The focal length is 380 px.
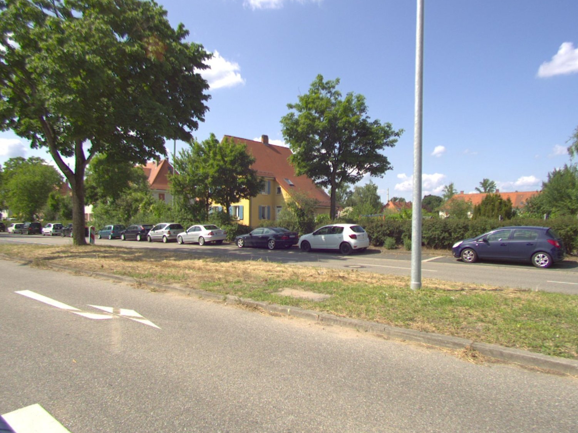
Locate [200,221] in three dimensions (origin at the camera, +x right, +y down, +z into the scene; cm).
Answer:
(-766, 40, 3299)

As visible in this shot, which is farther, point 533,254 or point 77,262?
point 533,254

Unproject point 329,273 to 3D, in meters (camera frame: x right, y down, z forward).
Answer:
(0.98, 1.33, 9.22)

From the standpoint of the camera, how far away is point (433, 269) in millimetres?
12570

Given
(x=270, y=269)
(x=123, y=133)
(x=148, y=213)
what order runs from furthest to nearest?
(x=148, y=213)
(x=123, y=133)
(x=270, y=269)

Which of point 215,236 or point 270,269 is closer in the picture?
point 270,269

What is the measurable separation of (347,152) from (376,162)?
2.43 metres

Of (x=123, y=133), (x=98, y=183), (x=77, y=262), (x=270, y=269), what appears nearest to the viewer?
(x=270, y=269)

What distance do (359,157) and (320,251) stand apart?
5781 millimetres

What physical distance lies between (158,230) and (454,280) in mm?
26543

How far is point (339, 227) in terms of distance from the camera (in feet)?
65.3

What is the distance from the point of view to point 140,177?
158 feet

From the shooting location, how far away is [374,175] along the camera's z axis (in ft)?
86.2

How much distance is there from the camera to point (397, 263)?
14.7 m

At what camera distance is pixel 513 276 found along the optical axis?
36.1 feet

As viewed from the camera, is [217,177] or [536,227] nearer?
[536,227]

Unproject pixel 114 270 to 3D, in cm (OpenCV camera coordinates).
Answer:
(-453, 135, 990)

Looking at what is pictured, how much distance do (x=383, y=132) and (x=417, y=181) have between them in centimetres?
1619

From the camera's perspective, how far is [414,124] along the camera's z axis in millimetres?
6869

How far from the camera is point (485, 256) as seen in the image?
50.2 ft

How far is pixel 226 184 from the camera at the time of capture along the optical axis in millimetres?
29638

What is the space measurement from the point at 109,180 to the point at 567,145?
4253 cm

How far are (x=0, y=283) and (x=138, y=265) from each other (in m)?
3.12
